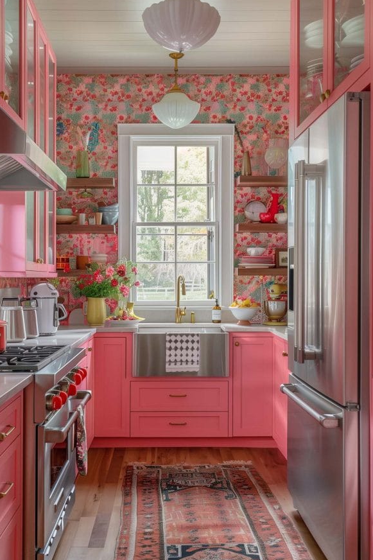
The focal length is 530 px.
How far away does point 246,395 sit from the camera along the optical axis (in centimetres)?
379

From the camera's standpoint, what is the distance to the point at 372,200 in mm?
1848

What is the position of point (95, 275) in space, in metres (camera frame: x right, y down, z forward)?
(-0.70, -0.03, 4.08)

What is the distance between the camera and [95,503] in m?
2.82

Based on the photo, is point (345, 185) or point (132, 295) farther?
point (132, 295)

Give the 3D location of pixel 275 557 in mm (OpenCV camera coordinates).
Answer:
(379, 1186, 2257)

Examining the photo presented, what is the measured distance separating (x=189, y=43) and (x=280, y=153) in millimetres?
1772

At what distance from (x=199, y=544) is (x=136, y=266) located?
2.52 m

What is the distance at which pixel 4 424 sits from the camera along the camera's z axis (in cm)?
169

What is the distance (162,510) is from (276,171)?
2.84 m

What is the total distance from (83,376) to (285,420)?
1.51 metres

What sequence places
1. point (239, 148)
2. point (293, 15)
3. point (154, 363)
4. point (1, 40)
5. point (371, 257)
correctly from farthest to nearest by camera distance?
point (239, 148) > point (154, 363) > point (293, 15) > point (1, 40) > point (371, 257)

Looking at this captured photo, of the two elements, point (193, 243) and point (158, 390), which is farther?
point (193, 243)

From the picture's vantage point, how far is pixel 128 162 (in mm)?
4432

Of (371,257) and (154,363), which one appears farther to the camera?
(154,363)

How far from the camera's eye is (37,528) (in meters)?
1.94

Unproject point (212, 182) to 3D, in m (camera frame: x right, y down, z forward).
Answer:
(0.22, -0.83, 4.52)

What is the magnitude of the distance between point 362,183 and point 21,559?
5.99ft

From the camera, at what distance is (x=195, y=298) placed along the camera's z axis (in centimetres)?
450

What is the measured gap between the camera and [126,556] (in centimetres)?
226

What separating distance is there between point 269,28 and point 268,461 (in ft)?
9.70

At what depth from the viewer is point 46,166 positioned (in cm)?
253

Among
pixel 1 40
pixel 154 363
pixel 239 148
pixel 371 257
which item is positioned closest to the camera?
pixel 371 257
